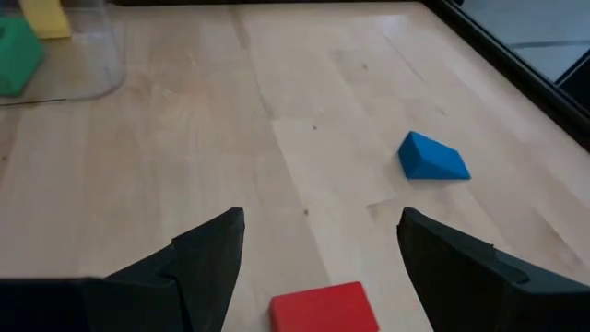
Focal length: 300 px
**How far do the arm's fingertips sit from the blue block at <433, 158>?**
6.2 in.

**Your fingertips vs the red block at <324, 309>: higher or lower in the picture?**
Higher.

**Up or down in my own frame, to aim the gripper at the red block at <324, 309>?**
Down.

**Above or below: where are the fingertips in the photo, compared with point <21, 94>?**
Below.

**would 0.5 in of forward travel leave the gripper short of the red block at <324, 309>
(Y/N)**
Y.

